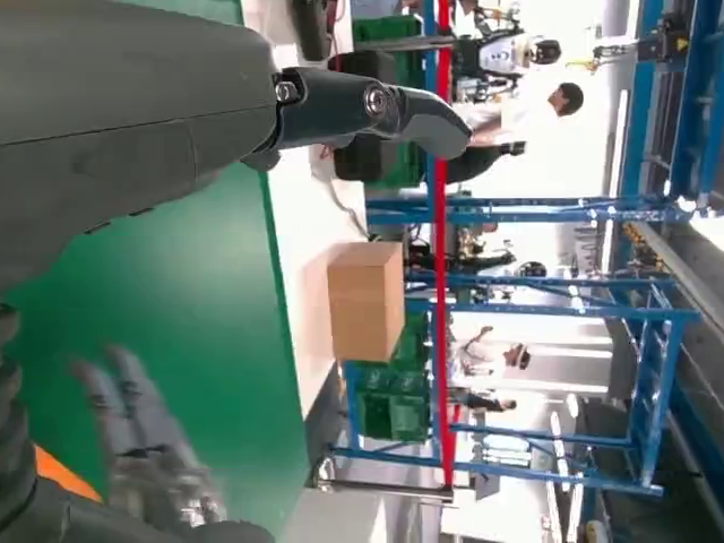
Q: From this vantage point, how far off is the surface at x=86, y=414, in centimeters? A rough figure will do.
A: The camera is 38 cm from the surface at x=86, y=414.
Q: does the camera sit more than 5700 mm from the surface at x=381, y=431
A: no
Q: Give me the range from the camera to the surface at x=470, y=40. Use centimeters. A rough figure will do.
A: It's roughly 356 cm from the lens.
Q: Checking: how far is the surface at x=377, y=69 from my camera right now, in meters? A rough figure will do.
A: 0.94 m, roughly.
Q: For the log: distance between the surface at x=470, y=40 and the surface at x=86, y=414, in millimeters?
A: My estimate is 3793 mm.
